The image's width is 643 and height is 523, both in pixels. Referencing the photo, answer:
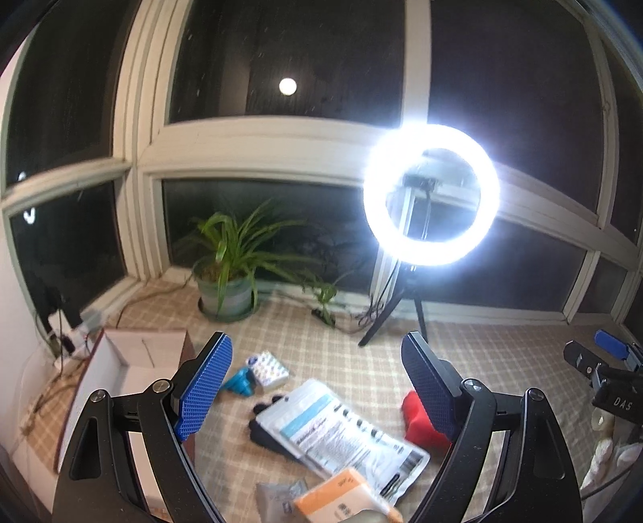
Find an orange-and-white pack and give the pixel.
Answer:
[346, 499]

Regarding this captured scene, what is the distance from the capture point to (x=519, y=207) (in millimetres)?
465

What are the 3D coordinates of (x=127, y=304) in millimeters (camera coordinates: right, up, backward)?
(-530, -105, -542)

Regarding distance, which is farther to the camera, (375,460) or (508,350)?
(508,350)

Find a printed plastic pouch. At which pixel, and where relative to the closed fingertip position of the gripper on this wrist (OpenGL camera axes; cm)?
[342,435], offset (3.8, -20.9, -16.9)

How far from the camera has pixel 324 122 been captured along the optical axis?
1.503 feet

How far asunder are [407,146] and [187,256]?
676 millimetres

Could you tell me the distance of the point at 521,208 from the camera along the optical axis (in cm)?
46.5

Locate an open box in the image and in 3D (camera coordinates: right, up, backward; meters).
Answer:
(121, 362), at (-0.404, -0.197, -0.365)

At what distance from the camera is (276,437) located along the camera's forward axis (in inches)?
11.79

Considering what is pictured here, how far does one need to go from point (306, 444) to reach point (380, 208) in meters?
0.393

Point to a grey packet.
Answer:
[277, 497]

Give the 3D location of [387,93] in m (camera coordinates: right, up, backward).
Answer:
(0.155, 0.382, -0.429)

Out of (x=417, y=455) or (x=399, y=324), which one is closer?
(x=417, y=455)

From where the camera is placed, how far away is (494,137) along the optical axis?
440 mm

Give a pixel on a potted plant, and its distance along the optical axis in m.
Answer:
(225,278), 0.444 m

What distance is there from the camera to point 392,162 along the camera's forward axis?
36.4cm

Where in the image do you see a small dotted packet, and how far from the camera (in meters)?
(269, 368), 0.417 meters

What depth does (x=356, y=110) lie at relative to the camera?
456 millimetres

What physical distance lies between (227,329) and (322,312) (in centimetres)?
24.0

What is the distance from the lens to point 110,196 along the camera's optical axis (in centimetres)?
49.6

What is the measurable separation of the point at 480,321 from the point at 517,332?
156 mm

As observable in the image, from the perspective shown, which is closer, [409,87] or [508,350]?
[409,87]
